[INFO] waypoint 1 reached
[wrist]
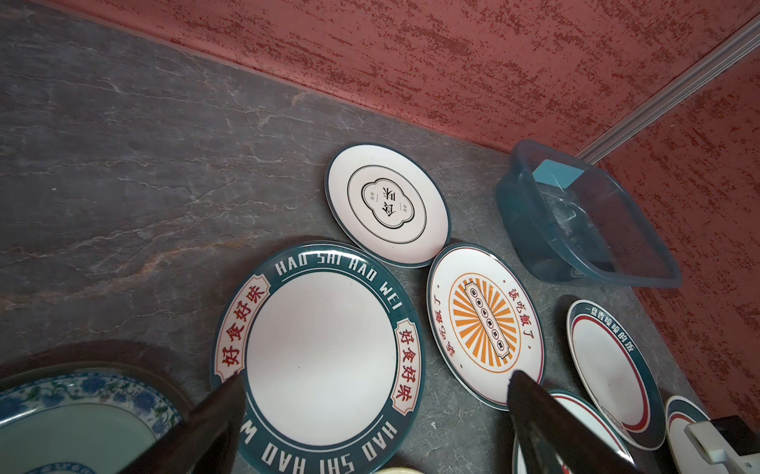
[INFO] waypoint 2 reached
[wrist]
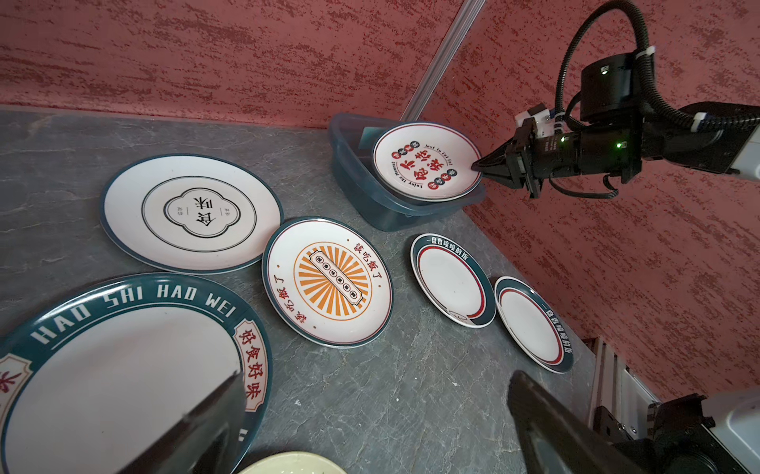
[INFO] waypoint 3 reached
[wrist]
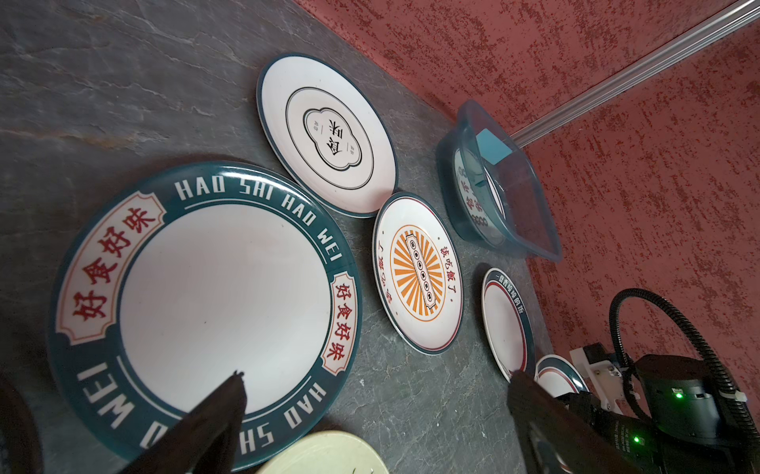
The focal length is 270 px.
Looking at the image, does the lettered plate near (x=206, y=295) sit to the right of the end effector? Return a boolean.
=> False
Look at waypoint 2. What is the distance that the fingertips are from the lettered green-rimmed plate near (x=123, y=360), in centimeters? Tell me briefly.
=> 23.8 cm.
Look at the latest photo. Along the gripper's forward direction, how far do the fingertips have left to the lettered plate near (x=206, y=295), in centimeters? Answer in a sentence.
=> It's 7.6 cm.
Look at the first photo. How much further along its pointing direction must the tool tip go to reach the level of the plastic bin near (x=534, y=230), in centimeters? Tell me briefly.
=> About 29.6 cm.
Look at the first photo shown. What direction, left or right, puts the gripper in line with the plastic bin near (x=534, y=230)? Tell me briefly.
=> Right, I think.
